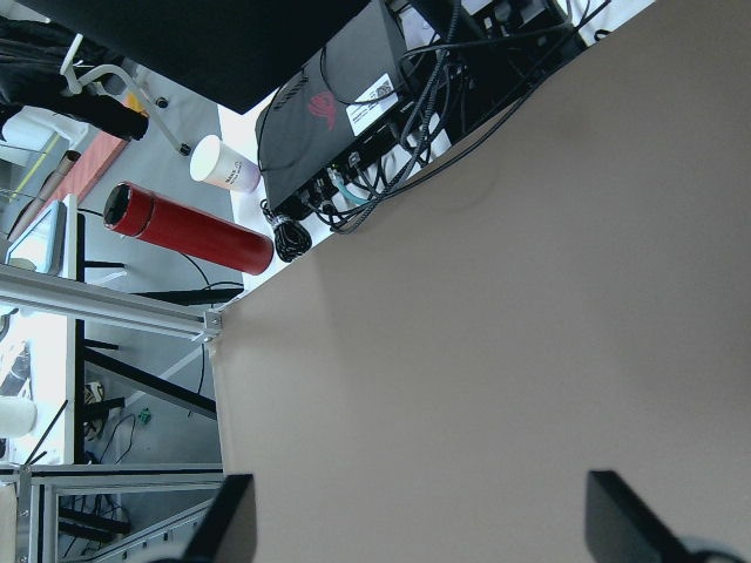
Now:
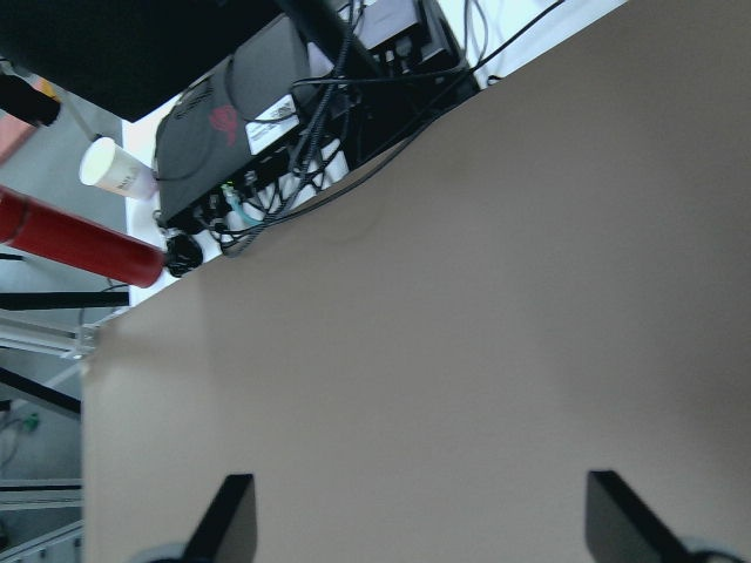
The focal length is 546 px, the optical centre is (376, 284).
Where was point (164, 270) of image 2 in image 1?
[275, 256]
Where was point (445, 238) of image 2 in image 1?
[564, 196]
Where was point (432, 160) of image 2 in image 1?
[542, 120]
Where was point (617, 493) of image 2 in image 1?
on the gripper
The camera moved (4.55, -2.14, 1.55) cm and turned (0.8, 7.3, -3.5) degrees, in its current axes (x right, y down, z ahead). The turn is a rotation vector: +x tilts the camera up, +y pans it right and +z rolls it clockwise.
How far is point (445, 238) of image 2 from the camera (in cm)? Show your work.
Same point in image 1: (564, 196)
Lens distortion: small
Corrected for the turn = (564, 196) rotated by (-0.8, -7.3, 3.5) degrees = (493, 216)
Disparity in x = 493 − 445 = 48 px
Pixels from centre = 493 − 376 = 117 px
Depth = (focal length × move right − pixels from centre × move ahead) ÷ disparity = (546 × 4.55 − 117 × 1.55) ÷ 48 = (2484.3 − 181.35) ÷ 48 = 2302.95 ÷ 48 = 48.0 cm
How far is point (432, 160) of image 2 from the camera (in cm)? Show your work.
Same point in image 1: (542, 120)
Lens distortion: small
Corrected for the turn = (542, 120) rotated by (-0.8, -7.3, 3.5) degrees = (477, 141)
Disparity in x = 477 − 432 = 45 px
Pixels from centre = 477 − 376 = 101 px
Depth = (focal length × move right − pixels from centre × move ahead) ÷ disparity = (546 × 4.55 − 101 × 1.55) ÷ 45 = (2484.3 − 156.55) ÷ 45 = 2327.75 ÷ 45 = 51.7 cm
